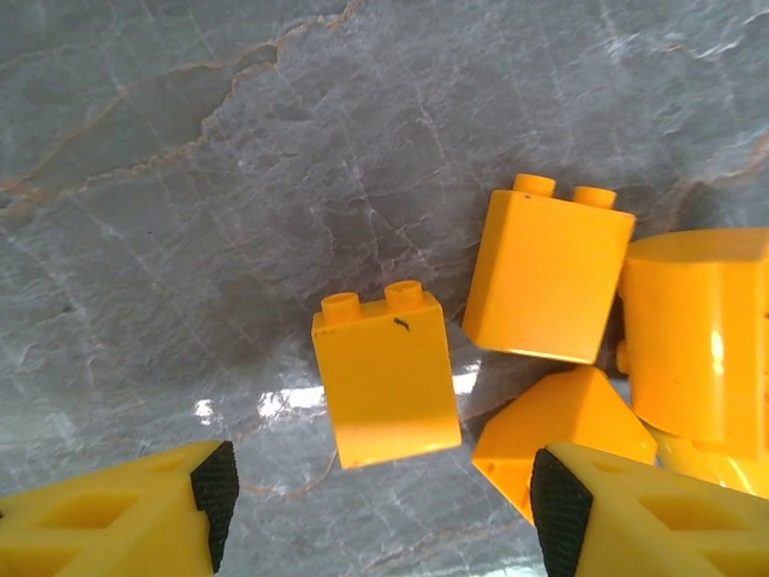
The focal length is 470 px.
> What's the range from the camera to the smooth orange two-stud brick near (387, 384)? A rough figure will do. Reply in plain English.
The depth is 5 inches.
